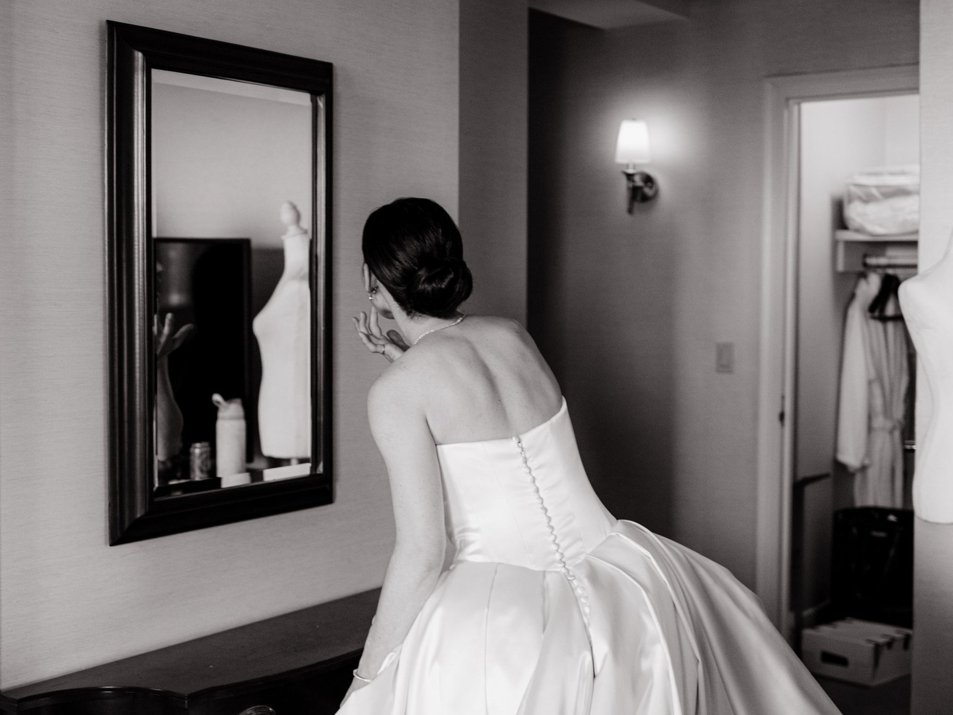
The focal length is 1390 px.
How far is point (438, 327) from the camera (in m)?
2.462
